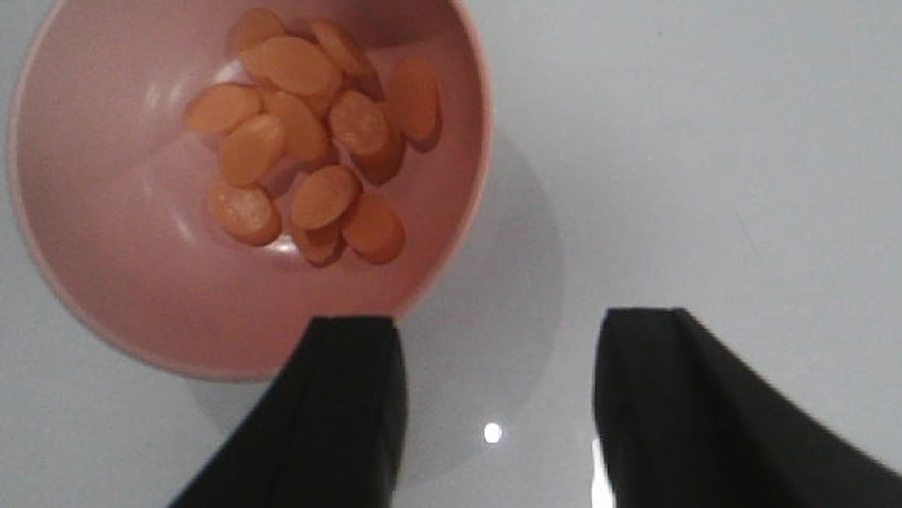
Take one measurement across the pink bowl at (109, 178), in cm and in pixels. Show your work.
Physical size ≈ 14.0 cm
Opposite edges: (24, 232), (473, 26)
Size in pixels = √((473 − 24)² + (232 − 26)²) = 494 px
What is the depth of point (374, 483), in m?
0.081
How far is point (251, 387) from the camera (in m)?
0.260
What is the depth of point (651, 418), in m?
0.086
